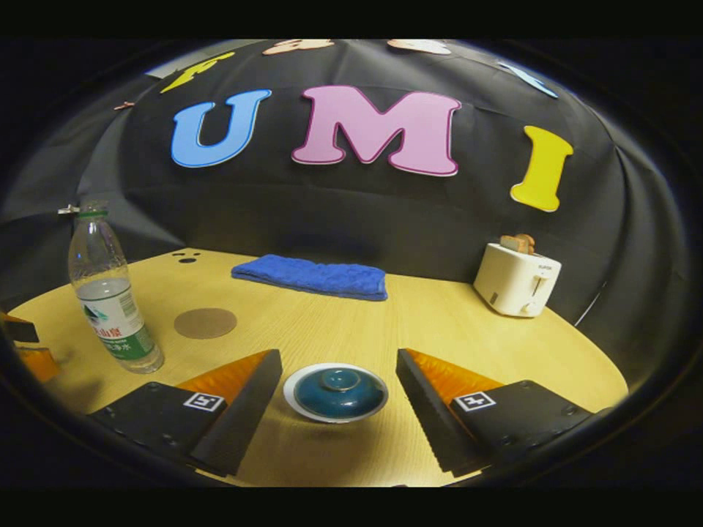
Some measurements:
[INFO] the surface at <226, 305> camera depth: 35.5 cm.
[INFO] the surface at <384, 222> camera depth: 56.5 cm.
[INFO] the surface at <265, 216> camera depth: 58.0 cm.
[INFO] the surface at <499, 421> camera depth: 5.1 cm.
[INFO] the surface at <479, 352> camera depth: 28.7 cm.
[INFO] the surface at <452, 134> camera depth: 42.6 cm.
